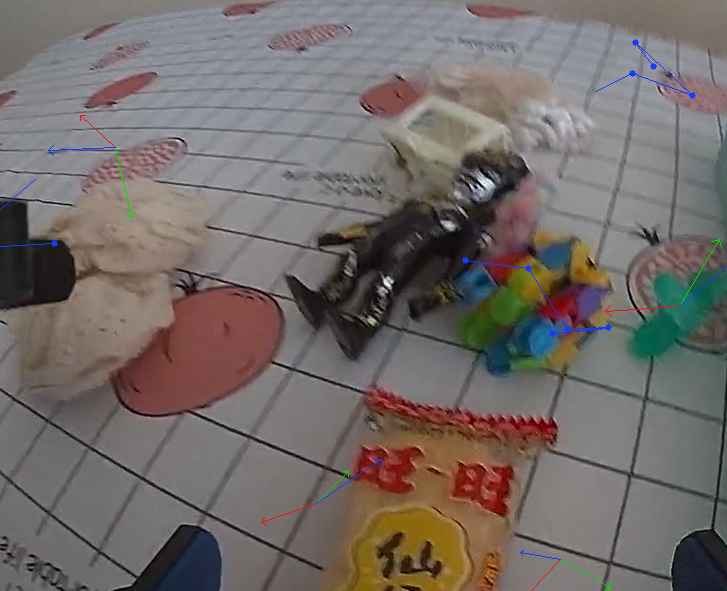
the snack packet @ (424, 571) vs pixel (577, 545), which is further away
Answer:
pixel (577, 545)
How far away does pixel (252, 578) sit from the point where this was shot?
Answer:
138mm
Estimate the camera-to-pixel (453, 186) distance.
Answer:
200mm
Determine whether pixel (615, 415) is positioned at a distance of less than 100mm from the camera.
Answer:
no
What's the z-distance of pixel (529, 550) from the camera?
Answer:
132mm
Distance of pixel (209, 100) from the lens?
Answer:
378mm
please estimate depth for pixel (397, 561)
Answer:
112mm
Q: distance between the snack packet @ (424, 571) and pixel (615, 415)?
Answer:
85mm
